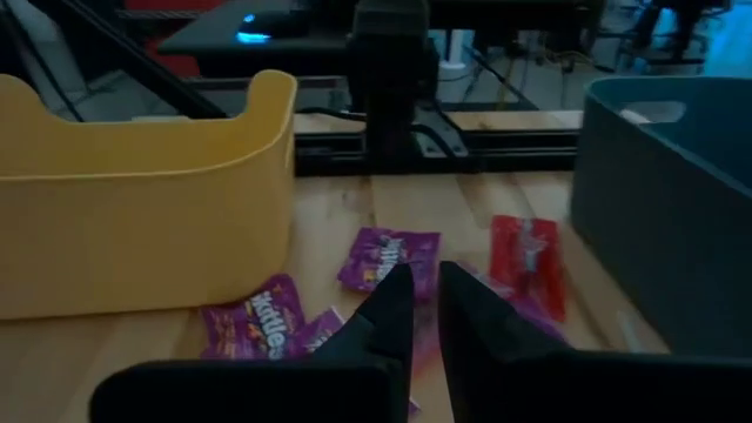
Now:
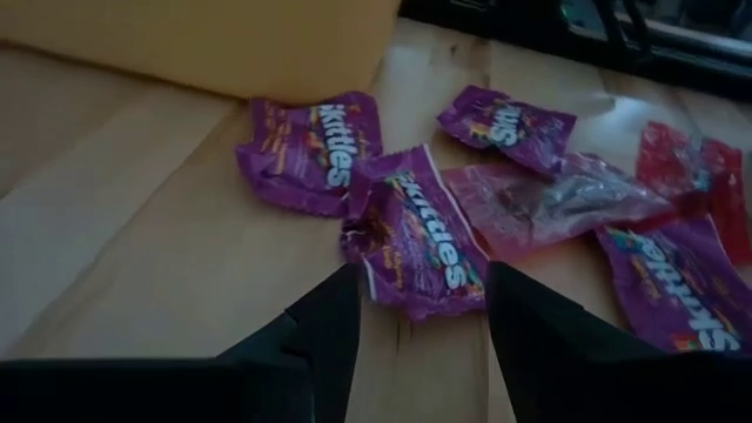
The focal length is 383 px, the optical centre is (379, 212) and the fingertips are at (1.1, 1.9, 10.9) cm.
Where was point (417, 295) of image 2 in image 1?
out of view
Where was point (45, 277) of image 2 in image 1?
out of view
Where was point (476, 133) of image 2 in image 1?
[368, 278]
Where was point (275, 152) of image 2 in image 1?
[227, 353]
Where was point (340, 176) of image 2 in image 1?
[278, 352]
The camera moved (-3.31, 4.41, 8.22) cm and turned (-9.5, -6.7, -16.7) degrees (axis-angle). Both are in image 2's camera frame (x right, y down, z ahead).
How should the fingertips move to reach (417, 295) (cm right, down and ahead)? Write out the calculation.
Match in image 1: out of view, so can't triangulate
Depth ≈ 12.0 cm
Right of the camera = (x - centre x) · depth / focal length = (417 - 379) · 12.0 / 383 = 1.2 cm
Down from the camera = (y - centre y) · depth / focal length = (295 - 212) · 12.0 / 383 = 2.6 cm
From the fingertips = (right, down, depth) - fingertips = (1.2, 2.6, 12.0) - (1.1, 1.9, 10.9) = (0.1, 0.7, 1.1) cm
Between the fingers? maybe
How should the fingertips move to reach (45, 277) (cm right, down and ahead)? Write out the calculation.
Match in image 1: out of view, so can't triangulate
Depth ≈ 12.1 cm
Right of the camera ≈ -10.7 cm
Down from the camera ≈ 2.1 cm
From the fingertips = (right, down, depth) - fingertips = (-10.7, 2.1, 12.1) - (1.1, 1.9, 10.9) = (-11.8, 0.2, 1.2) cm
Between the fingers? no
